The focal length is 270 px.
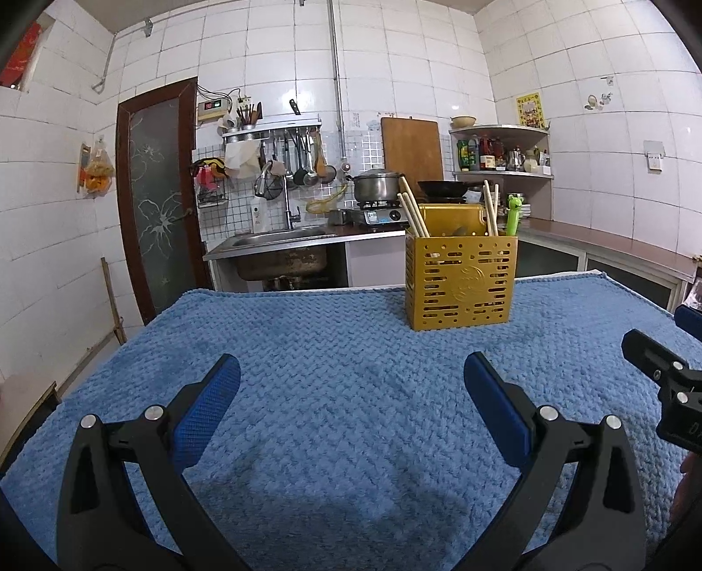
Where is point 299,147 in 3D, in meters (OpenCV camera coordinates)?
(-0.300, -0.804, 1.431)

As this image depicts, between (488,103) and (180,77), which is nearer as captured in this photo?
(180,77)

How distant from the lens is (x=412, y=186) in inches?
67.15

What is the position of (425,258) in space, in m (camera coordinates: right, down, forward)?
(0.093, -0.033, 0.332)

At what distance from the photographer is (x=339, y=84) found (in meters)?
1.389

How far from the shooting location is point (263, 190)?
1225mm

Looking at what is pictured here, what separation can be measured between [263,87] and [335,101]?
0.474m

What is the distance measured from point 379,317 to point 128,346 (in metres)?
0.409

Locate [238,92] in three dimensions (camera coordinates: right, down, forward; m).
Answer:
(-0.703, -1.196, 1.279)

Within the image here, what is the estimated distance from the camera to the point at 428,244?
0.326m

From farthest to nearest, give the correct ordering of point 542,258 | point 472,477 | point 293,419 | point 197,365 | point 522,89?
point 522,89, point 542,258, point 197,365, point 293,419, point 472,477

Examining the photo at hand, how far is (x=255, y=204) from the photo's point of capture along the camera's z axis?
1475mm

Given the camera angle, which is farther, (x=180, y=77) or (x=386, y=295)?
(x=180, y=77)

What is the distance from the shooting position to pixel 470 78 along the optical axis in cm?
156.9

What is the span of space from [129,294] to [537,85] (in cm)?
329.3

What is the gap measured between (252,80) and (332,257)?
4.169 feet

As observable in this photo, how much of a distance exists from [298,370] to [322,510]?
0.172 m

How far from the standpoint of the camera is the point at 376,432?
0.675ft

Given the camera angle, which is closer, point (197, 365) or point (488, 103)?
point (197, 365)

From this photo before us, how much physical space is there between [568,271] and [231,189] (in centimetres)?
186.9

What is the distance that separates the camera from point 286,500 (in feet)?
0.469

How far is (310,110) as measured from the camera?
1431mm

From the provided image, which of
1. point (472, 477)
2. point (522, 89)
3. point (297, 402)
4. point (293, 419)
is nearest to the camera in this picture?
point (472, 477)
